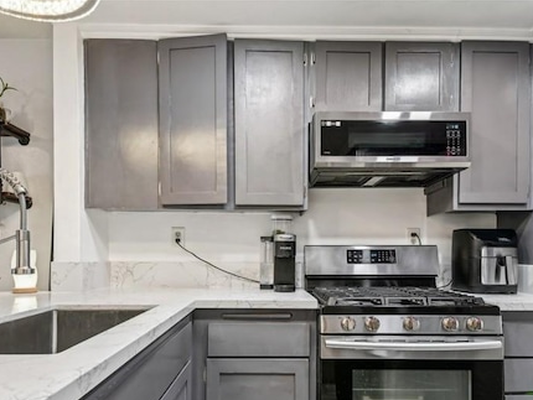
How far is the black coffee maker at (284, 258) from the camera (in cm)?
229.9
